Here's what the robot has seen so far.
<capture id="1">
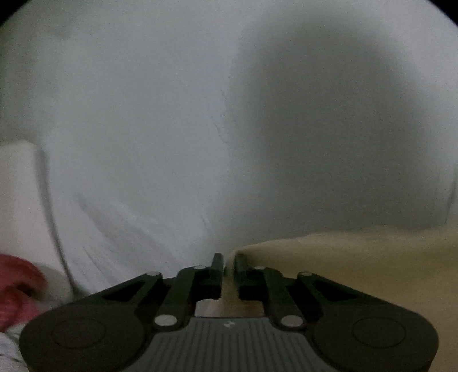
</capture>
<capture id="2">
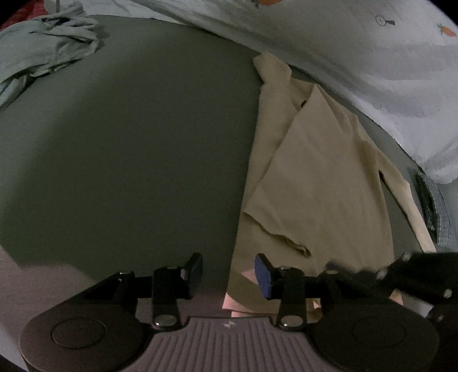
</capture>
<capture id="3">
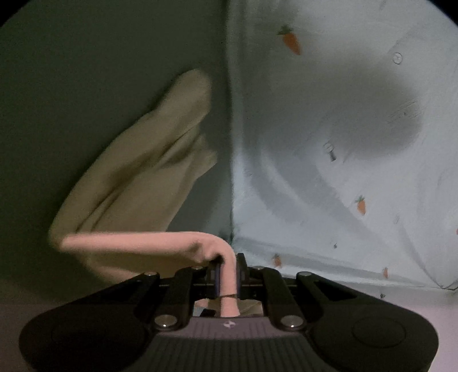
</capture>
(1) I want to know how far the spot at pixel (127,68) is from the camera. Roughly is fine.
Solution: 7 in.
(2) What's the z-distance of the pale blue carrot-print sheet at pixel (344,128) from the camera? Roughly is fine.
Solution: 18 in.
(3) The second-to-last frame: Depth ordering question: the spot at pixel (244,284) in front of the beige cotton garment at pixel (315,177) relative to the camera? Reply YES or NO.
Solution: YES.
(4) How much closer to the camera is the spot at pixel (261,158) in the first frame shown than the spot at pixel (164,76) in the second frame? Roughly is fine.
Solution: 5 in.
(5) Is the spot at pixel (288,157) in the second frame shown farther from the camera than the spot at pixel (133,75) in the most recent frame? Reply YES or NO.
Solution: YES.
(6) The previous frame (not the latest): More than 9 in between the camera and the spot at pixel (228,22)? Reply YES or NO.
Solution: YES.
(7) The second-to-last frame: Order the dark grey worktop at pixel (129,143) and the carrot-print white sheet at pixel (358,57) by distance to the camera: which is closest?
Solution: The dark grey worktop.
